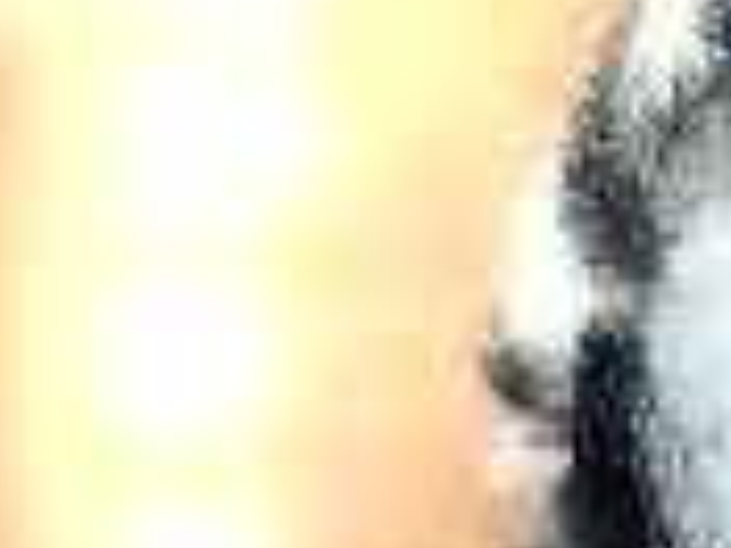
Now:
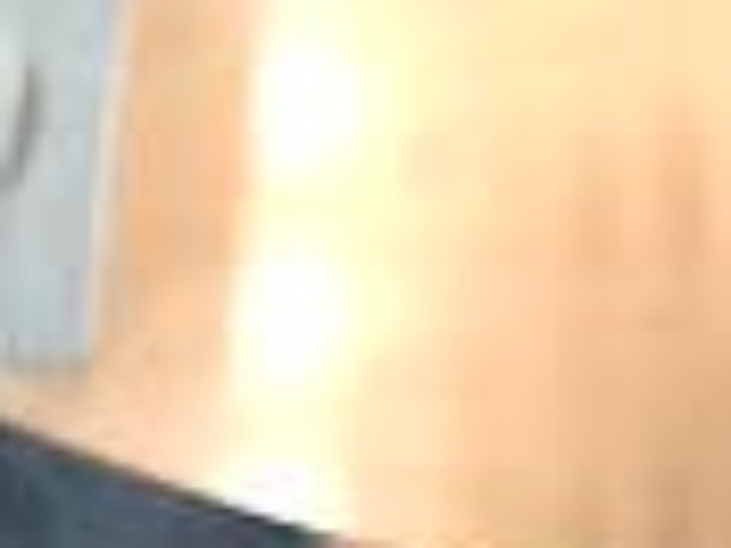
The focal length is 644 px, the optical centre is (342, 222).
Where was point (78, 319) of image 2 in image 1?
out of view
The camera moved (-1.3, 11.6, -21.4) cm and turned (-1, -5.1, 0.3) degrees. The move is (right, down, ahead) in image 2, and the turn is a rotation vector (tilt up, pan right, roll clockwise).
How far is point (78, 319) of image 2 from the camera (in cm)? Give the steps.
Match in image 1: out of view, so can't triangulate
Depth by eye ≈ 41.4 cm
